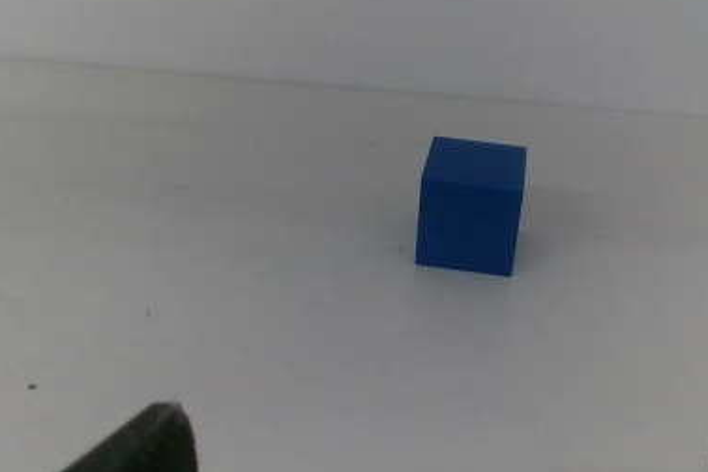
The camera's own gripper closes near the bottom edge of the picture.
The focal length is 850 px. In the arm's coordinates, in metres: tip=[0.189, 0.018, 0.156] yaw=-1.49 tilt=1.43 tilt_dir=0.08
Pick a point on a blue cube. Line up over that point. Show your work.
Blue cube: pixel (472, 205)
Where the gripper would land: below the image
Gap right in the image ≈ 0.027 m
Gap up in the image ≈ 0.289 m
Image right, in the arm's axes = (cos(yaw), sin(yaw)) = (cos(-1.49), sin(-1.49)) = (0.081, -0.997)
Image up, in the arm's axes = (-sin(yaw), cos(yaw)) = (0.997, 0.081)
Move = gap right · image right + gap up · image up = 0.027 · (0.081, -0.997) + 0.289 · (0.997, 0.081) = (0.290, -0.004) m
Goal = tip + move = (0.189, 0.018) + (0.290, -0.004) = (0.479, 0.014) m
Length of the move = √(0.290² + (-0.004)²) = 0.290 m
Lined up before moving (within 0.02 m)? 0.290 ≥ 0.02, so no
